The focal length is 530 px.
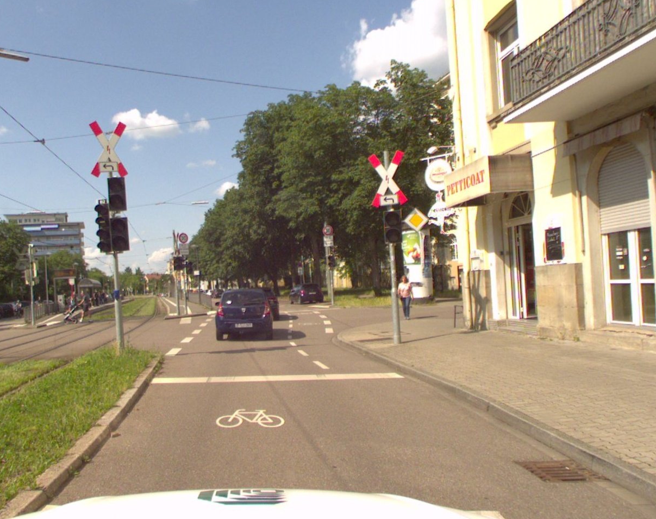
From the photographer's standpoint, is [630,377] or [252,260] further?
[252,260]

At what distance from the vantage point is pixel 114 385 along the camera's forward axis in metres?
6.61

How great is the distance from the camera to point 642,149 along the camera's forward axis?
9.51m

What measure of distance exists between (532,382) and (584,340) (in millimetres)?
3662

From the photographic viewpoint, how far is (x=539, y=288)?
11.9 m

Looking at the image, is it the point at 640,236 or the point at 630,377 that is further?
the point at 640,236

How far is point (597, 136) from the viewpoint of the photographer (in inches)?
396

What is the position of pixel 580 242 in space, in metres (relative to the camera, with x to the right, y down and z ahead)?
(4.56, -0.27, 10.98)

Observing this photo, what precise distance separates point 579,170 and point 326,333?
28.1ft

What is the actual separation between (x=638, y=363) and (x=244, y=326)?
31.1 ft

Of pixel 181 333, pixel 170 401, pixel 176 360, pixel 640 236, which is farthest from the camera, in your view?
pixel 181 333

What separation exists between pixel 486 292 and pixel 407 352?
3.97m

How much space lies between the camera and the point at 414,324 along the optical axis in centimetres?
1722

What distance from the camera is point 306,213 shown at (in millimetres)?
31886

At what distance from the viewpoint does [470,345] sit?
11.2 metres

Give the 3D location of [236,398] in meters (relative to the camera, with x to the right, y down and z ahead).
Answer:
(-1.30, 1.90, 7.10)

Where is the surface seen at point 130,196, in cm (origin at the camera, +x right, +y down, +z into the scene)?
(-446, -140, 1121)

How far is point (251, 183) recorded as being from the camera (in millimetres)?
43633

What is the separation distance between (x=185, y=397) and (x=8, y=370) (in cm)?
484

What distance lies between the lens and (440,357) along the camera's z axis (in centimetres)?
987

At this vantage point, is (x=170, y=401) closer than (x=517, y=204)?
Yes

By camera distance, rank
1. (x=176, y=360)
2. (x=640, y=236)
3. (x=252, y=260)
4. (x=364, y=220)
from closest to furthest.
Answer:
(x=640, y=236) → (x=176, y=360) → (x=364, y=220) → (x=252, y=260)

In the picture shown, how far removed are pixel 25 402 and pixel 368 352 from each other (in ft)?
24.7
